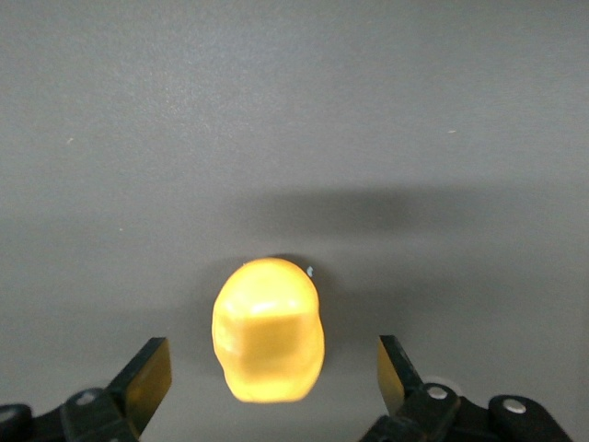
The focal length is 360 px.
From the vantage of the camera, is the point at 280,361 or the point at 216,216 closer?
the point at 280,361

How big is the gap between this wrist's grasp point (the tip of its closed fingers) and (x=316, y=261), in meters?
0.087

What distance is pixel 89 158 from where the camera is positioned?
0.225 m

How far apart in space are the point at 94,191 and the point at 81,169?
0.016 metres

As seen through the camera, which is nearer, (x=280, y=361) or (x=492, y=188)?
(x=280, y=361)

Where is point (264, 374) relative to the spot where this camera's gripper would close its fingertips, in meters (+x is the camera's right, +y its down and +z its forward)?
(-0.008, 0.022, 0.035)

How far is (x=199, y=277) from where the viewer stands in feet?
0.793

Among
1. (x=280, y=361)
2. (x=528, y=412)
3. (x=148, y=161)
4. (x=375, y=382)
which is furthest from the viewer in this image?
(x=375, y=382)

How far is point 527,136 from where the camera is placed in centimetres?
22.4

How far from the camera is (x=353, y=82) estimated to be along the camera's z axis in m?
0.217

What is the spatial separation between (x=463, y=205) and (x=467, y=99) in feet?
0.217

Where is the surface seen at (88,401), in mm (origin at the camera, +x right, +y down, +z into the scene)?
(-61, 51, 103)

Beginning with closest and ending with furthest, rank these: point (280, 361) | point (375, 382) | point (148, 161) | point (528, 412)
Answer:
point (528, 412)
point (280, 361)
point (148, 161)
point (375, 382)

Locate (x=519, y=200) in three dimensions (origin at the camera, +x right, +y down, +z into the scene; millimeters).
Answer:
(145, -16, 232)

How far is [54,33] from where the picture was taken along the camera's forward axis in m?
0.211

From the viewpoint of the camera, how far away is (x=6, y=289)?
0.796 feet

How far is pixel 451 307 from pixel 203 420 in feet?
0.651

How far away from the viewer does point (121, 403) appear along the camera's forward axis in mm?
112

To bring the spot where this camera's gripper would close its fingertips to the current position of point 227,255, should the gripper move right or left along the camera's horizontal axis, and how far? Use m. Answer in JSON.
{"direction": "left", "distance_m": 0.036}

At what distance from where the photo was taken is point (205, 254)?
238mm

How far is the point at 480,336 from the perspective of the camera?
0.251 metres

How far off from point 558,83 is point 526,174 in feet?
0.187

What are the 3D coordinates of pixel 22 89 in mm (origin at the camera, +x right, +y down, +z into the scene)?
(-168, -83, 217)

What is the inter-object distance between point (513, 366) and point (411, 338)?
79mm

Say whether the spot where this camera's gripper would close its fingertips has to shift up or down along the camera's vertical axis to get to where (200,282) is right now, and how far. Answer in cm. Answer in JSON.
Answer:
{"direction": "up", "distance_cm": 2.3}

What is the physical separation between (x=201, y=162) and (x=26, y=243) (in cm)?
13.1

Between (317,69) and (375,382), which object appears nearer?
(317,69)
